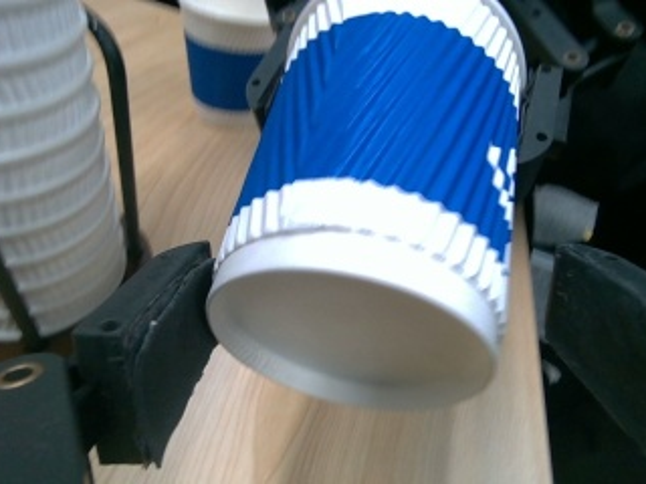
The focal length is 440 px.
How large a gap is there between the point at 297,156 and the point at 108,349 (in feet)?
0.141

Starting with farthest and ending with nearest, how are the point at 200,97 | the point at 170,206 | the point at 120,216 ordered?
the point at 200,97
the point at 170,206
the point at 120,216

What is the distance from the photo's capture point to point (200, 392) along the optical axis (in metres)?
0.203

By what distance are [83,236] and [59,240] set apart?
0.035 feet

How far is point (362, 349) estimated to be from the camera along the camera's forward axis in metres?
0.078

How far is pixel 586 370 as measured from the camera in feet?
0.274

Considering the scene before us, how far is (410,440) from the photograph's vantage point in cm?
20.4

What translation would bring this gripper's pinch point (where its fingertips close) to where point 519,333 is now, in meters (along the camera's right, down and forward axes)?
(0.108, 0.049, 0.151)

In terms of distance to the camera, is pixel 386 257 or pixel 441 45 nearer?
pixel 386 257

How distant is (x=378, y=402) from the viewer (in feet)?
0.341

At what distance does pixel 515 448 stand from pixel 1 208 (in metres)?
0.238

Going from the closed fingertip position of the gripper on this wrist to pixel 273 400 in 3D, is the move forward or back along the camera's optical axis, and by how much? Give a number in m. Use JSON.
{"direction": "forward", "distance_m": 0.093}

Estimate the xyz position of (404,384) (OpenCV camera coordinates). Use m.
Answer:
(0.019, 0.032, 0.099)

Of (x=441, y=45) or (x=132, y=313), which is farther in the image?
(x=441, y=45)

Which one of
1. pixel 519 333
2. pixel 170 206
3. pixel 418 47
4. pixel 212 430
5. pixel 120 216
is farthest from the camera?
pixel 170 206

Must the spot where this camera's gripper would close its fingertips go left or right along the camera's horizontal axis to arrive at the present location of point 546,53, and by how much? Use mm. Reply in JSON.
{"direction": "right", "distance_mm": 55}

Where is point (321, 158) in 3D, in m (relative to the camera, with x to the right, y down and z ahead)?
(0.000, -0.015, 0.078)

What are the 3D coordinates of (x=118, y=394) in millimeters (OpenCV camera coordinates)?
(-30, 23, 65)

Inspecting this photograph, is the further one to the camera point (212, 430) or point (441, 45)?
point (212, 430)

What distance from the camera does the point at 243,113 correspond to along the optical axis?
36.0 cm

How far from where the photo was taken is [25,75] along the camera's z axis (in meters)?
0.130

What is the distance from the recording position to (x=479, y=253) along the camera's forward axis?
0.266 ft

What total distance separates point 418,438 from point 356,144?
0.582 feet

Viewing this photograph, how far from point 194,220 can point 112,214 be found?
86 mm

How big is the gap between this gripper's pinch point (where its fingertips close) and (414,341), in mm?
31

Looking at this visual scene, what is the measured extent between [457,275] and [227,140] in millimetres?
306

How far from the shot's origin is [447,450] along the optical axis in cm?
20.3
